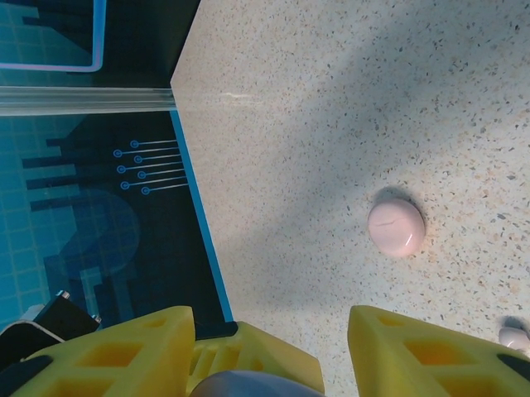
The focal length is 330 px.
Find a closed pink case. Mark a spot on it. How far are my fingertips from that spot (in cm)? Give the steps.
Where the fingertips would meet: at (271, 322), depth ~ 9.3 cm
Closed pink case: at (396, 227), depth ~ 25.9 cm
Forward = object depth - fingertip depth = 25.9 - 9.3 = 16.6 cm
Right of the fingertips ~ 10.3 cm
Down from the fingertips ~ -1.4 cm
Straight-line distance = sqrt(forward**2 + right**2 + down**2) = sqrt(16.6**2 + 10.3**2 + (-1.4)**2) = 19.6 cm
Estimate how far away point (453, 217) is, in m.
0.239
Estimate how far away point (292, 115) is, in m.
0.378
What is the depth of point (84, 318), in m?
0.141
